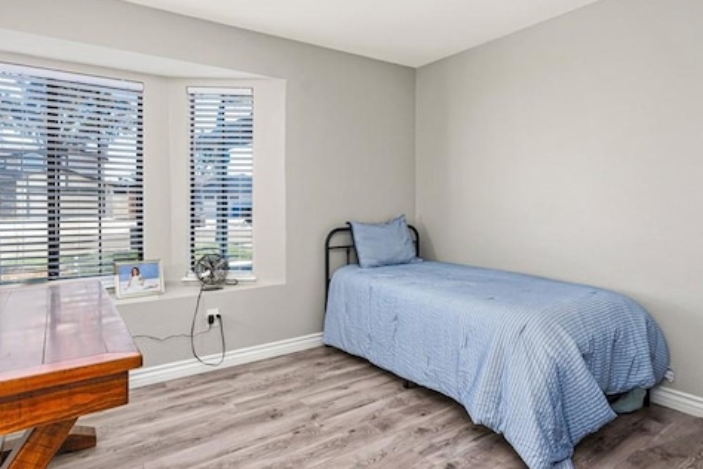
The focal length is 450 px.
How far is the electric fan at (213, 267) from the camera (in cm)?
337.5
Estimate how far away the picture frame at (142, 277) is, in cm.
309.4
